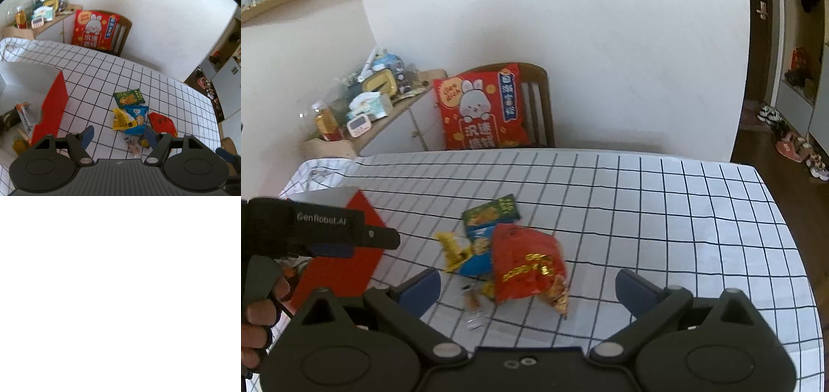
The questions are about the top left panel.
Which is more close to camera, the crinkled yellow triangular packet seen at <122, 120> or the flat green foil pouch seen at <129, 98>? the crinkled yellow triangular packet
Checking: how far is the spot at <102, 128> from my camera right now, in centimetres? ~27.0 centimetres
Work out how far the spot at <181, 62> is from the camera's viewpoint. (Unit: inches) ~38.9 inches
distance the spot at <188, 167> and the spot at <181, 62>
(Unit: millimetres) ~1202 millimetres
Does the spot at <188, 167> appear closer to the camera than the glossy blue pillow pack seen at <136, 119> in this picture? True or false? true
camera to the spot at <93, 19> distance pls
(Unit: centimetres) ~67.7 centimetres
